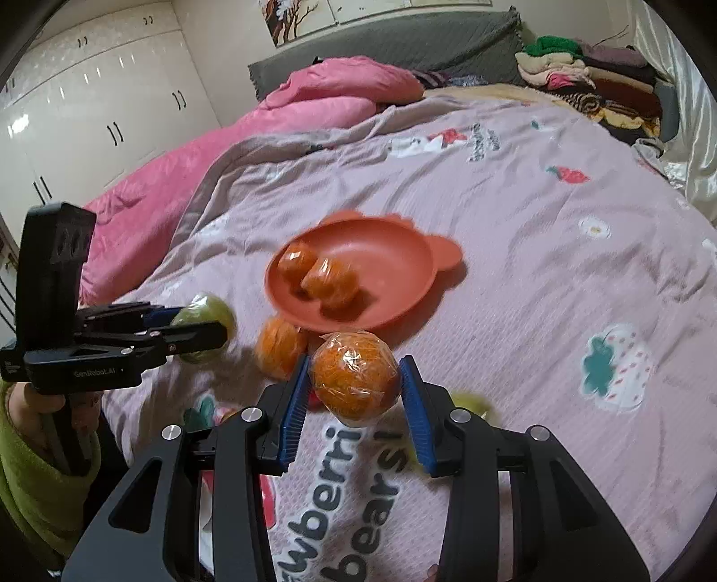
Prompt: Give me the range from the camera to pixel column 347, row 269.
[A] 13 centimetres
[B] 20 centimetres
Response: B

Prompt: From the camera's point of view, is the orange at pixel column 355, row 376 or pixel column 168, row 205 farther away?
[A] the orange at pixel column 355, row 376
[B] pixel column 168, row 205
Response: B

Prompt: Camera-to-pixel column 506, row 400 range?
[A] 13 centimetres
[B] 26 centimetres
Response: A

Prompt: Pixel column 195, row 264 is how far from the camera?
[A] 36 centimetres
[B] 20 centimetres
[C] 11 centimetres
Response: A

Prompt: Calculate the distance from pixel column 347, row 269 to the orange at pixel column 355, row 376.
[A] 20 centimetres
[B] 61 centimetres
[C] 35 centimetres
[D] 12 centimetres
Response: D

